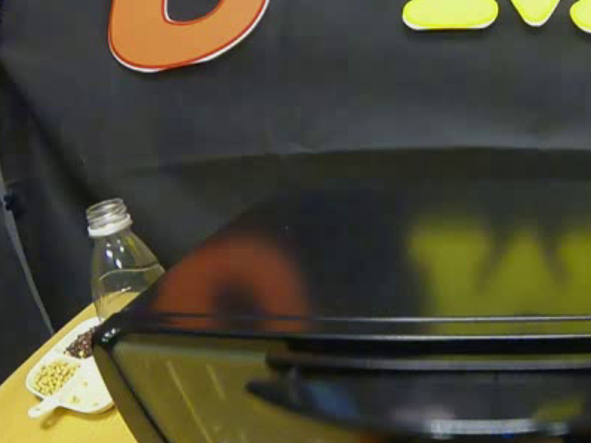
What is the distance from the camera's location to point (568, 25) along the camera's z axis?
0.442 m

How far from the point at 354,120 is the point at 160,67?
0.305 m

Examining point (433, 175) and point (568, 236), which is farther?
point (433, 175)

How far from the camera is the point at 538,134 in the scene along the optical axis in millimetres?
477

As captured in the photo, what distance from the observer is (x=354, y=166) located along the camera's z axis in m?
0.561

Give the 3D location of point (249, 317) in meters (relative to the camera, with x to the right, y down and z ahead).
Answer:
(-0.017, 0.036, 0.161)

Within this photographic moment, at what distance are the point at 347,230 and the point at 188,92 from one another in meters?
0.473

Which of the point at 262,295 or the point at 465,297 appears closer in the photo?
the point at 465,297

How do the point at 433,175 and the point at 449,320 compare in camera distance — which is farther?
the point at 433,175

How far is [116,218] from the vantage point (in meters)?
0.307

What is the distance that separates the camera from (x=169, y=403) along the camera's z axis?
180 mm

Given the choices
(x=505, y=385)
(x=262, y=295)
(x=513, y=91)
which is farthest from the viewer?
(x=513, y=91)

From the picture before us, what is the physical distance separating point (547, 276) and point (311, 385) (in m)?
0.093

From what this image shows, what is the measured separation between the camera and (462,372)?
0.124m

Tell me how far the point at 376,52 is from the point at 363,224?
37.3 centimetres

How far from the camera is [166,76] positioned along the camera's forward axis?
624 millimetres

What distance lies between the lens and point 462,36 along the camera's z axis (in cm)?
48.9

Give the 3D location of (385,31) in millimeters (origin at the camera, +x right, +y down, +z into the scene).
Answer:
(82, -256, 520)

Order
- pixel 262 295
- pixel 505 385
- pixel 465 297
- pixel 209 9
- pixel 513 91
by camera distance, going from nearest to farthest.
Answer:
pixel 505 385
pixel 465 297
pixel 262 295
pixel 513 91
pixel 209 9

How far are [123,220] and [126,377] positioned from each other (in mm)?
155

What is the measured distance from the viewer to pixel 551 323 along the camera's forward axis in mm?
119

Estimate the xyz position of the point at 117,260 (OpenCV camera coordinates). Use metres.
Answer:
(-0.125, 0.023, 0.309)

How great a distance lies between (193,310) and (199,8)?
57.0 cm
